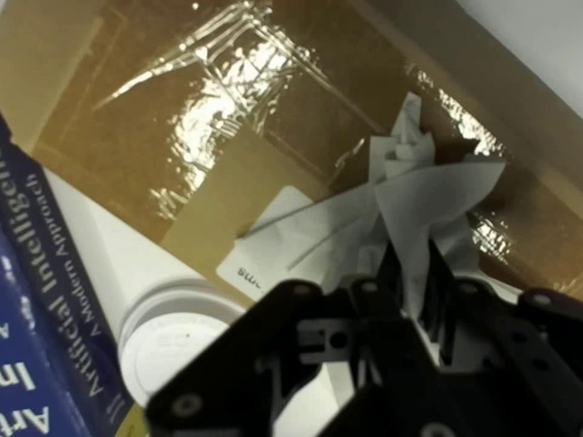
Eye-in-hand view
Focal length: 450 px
- book (x, y): (3, 291)
- measured depth of the spot at pixel (566, 90): 7.3 inches
